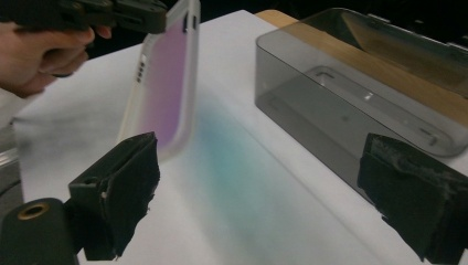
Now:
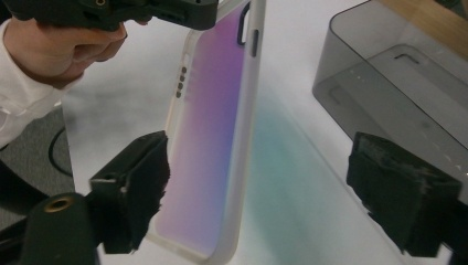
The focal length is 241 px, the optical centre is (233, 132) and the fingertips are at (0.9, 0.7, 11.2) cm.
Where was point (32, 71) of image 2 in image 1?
out of view
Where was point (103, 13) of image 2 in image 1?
[77, 14]
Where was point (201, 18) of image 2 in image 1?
[154, 22]
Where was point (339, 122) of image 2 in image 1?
[280, 124]
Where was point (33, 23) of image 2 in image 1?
[11, 28]
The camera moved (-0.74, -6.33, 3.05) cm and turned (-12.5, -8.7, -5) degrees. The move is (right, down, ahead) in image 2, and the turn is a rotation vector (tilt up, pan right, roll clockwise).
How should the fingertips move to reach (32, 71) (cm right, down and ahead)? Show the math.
Same point in image 1: out of view, so can't triangulate
Estimated depth ≈ 19.6 cm
Right of the camera ≈ -16.5 cm
Down from the camera ≈ -5.0 cm
Offset = (right, down, depth) − fingertips = (-16.5, -5.0, 19.6) − (0.9, 0.7, 11.2) = (-17.4, -5.7, 8.4) cm
Would the fingertips close on that exact spot? no
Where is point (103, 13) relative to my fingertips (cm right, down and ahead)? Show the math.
Same point in image 1: (77, 14)
Lens distortion: small
With the camera's turn undone = (77, 14) rotated by (12.5, 8.7, 5) degrees = (120, -59)
Parallax in y = -59 − 13 = -72 px
Pixels from centre = -59 − 132 = -191 px
Depth = (focal length × move down − pixels from centre × move ahead) ÷ parallax = (241 × (-6.33) − (-191) × 3.05) ÷ (-72) = (-1525.53 − (-582.55)) ÷ (-72) = -942.98 ÷ (-72) = 13.1 cm
Right of the camera = (x − centre x) × depth ÷ focal length = (103 − 233) × 13.1 ÷ 241 = -7.1 cm
Down from the camera = (y − centre y) × depth ÷ focal length = (13 − 132) × 13.1 ÷ 241 = -6.5 cm
Offset = (right, down, depth) − fingertips = (-7.1, -6.5, 13.1) − (0.9, 0.7, 11.2) = (-8.0, -7.2, 1.9) cm
Would the fingertips close on that exact spot? no
